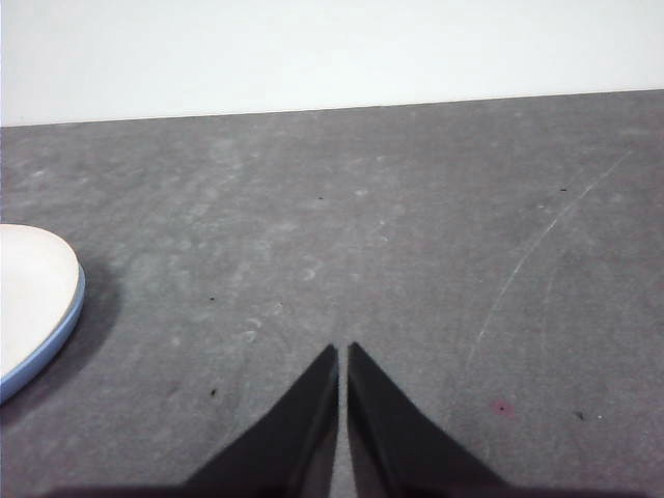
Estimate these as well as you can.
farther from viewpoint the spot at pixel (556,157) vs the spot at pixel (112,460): The spot at pixel (556,157)
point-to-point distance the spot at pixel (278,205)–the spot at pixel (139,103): 409 mm
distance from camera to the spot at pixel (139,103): 725 mm
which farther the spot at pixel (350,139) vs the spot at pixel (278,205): The spot at pixel (350,139)
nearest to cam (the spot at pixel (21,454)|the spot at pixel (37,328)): The spot at pixel (21,454)
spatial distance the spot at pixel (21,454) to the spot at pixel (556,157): 509 mm
